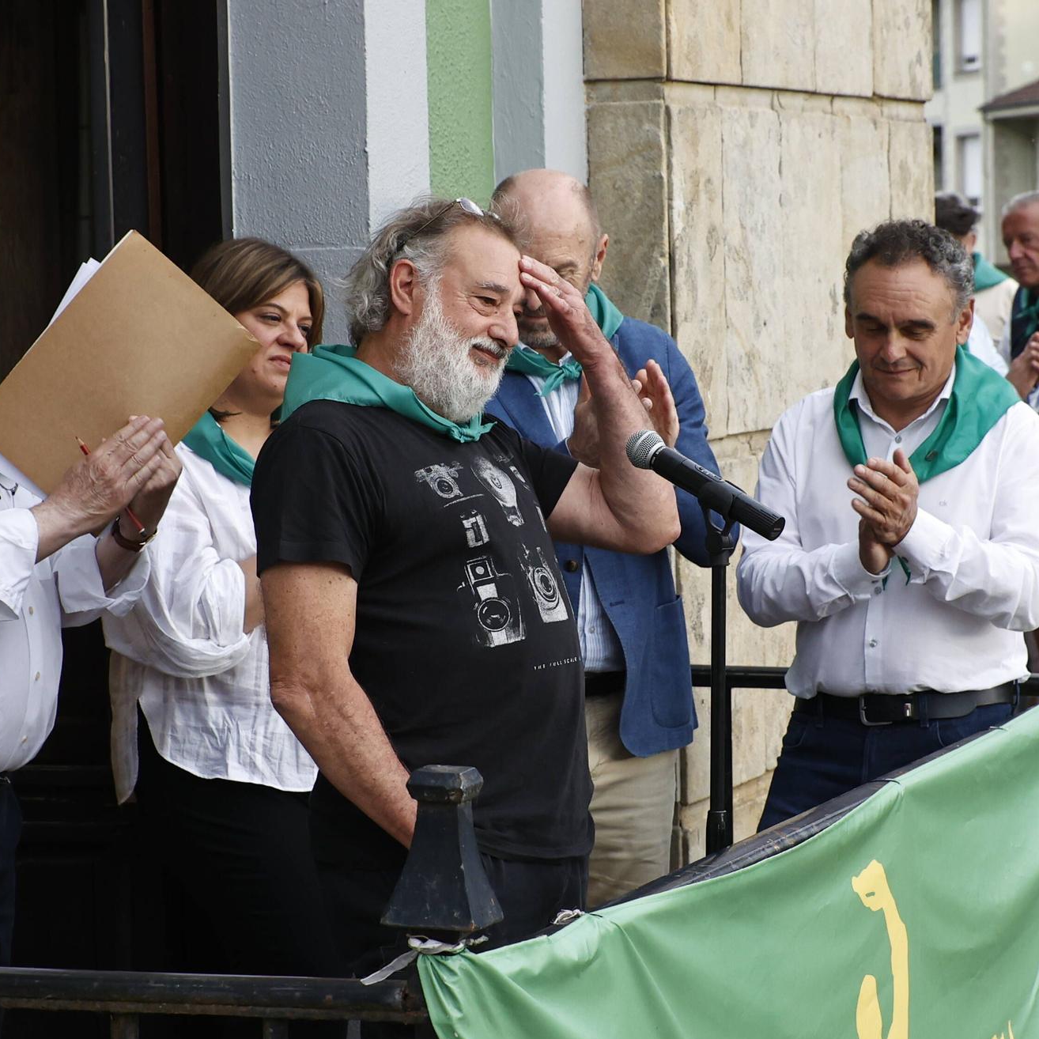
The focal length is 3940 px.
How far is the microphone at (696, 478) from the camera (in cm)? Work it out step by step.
Edges: (629, 439), (778, 536)
Actual size across the view ≈ 27.4 cm
Apparent size = √((778 − 629)² + (536 − 439)²) = 178 px
Distance from the camera = focal length × actual size / apparent size = 3940 × 27.4 / 178 = 606.5 cm
